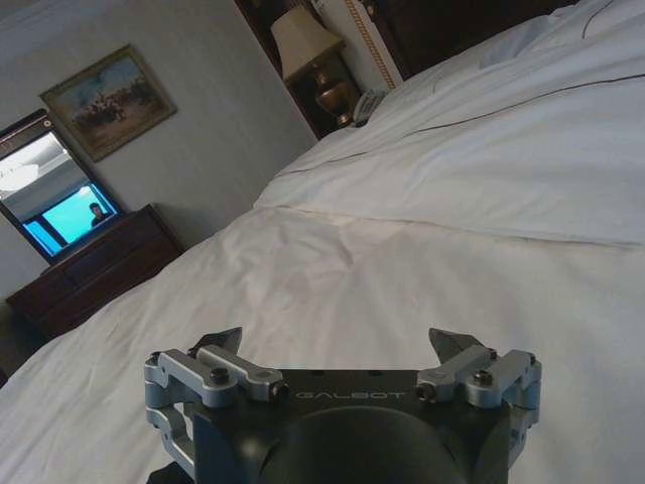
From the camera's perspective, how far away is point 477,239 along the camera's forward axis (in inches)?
17.73

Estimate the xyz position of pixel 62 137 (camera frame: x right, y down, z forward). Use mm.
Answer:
(-1942, -818, 2977)

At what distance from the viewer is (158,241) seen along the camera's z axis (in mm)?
2868

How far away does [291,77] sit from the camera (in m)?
2.304

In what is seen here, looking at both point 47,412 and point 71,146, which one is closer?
point 47,412

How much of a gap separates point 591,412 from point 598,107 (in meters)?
0.275

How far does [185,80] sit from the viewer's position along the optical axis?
3227 mm

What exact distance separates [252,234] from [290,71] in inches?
61.18

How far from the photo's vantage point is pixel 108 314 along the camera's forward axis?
127.7 cm

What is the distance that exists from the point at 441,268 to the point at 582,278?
0.475 ft

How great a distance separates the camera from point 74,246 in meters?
2.972

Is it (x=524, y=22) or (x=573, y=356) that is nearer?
(x=573, y=356)

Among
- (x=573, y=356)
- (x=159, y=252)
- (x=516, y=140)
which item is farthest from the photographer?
(x=159, y=252)

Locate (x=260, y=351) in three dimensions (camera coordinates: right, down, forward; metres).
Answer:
(-0.077, 0.143, 0.531)

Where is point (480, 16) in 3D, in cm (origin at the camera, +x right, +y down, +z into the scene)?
(60.1, -84.7, 144.9)

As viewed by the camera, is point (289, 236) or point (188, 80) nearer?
point (289, 236)

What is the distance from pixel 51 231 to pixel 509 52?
10.631ft

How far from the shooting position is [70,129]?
2994 millimetres

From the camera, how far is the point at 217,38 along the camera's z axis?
3.266 metres

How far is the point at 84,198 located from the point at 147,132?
716 mm

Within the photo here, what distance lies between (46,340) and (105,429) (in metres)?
2.705

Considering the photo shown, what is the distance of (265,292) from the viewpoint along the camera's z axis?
69.1 cm

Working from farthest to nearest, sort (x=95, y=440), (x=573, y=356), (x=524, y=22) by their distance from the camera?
(x=524, y=22)
(x=95, y=440)
(x=573, y=356)
